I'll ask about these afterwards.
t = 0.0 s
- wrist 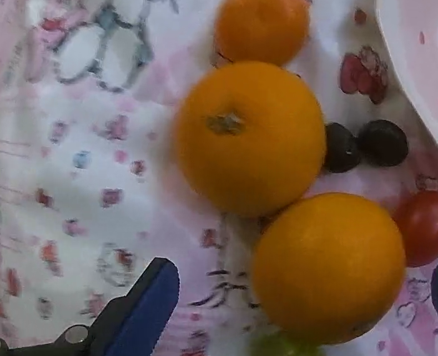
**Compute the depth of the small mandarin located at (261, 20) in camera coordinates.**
It's 5.3 inches away.

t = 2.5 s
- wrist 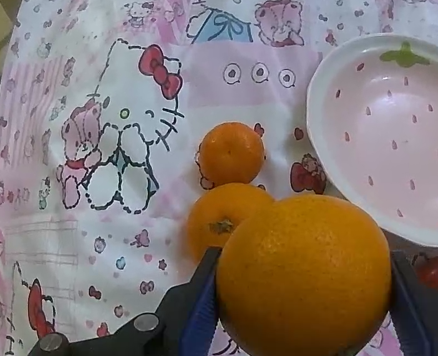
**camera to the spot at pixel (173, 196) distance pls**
Maybe 9.1 inches.

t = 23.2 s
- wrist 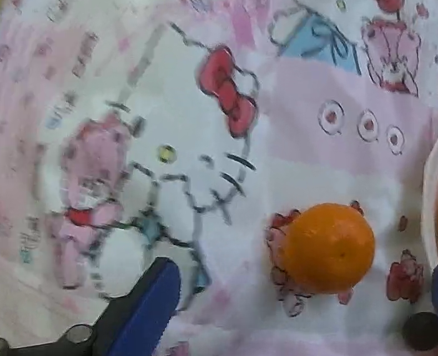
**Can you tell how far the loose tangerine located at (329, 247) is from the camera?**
Approximately 5.4 inches.

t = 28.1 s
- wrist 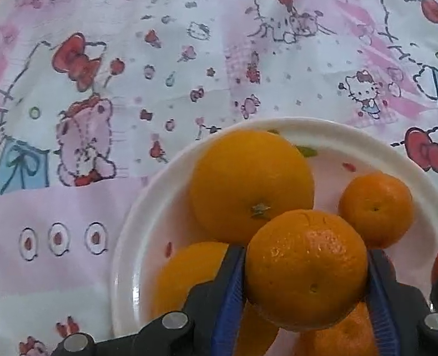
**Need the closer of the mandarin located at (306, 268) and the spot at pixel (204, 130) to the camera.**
the mandarin located at (306, 268)

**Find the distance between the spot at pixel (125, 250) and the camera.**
The spot at pixel (125, 250) sits about 6.8 inches away.

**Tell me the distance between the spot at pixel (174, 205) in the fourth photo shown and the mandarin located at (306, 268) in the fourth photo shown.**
Best guess: 4.2 inches.

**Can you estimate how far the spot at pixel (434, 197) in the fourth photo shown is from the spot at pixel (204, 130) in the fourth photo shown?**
Around 5.8 inches.

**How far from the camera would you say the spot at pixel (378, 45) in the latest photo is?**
I'd estimate 9.4 inches.

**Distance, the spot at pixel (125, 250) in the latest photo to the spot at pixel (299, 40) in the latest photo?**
Best guess: 7.5 inches.

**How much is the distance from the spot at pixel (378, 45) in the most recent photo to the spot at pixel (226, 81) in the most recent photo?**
My estimate is 5.2 inches.

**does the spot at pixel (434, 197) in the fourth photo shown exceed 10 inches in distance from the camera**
no

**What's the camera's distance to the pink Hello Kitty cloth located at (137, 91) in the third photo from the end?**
About 9.7 inches from the camera.

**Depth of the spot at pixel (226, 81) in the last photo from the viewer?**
Somewhere near 8.5 inches.

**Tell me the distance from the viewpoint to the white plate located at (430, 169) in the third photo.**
6.5 inches, roughly.

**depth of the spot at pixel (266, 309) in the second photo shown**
It's 3.5 inches away.

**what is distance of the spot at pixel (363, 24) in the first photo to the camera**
Close to 6.1 inches.

